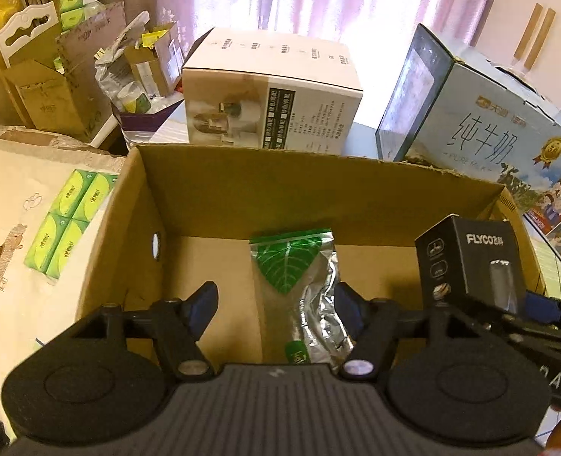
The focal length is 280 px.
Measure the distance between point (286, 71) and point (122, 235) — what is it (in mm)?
205

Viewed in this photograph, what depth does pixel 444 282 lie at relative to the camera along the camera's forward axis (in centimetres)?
14.8

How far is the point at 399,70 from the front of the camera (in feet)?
3.327

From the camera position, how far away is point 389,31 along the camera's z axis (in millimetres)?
889

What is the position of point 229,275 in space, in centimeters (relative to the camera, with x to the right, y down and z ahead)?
(-4.9, 4.6, 26.6)

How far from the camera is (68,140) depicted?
691 mm

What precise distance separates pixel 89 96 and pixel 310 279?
3.000 feet

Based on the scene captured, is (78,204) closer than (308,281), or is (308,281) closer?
(308,281)

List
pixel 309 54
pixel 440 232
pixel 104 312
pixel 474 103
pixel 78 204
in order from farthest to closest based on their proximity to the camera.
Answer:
pixel 78 204, pixel 309 54, pixel 474 103, pixel 440 232, pixel 104 312

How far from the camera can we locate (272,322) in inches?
8.76

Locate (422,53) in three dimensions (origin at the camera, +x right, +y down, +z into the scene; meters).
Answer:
(0.161, -0.195, 0.242)

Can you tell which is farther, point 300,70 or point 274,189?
point 300,70

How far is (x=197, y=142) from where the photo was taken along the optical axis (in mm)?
306

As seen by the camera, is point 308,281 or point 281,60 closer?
point 308,281

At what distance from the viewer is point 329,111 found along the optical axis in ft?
0.859

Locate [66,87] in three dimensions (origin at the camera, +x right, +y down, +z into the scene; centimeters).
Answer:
(-62.9, -40.6, 56.7)

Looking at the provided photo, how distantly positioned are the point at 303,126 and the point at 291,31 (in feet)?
3.326

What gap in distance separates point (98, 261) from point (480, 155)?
377 millimetres

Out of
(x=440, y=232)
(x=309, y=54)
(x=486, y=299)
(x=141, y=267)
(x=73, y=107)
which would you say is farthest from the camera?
(x=73, y=107)

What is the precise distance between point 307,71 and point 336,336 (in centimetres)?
24.4

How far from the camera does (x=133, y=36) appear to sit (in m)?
0.626

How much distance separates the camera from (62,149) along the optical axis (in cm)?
67.3

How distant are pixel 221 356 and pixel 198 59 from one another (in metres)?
0.285
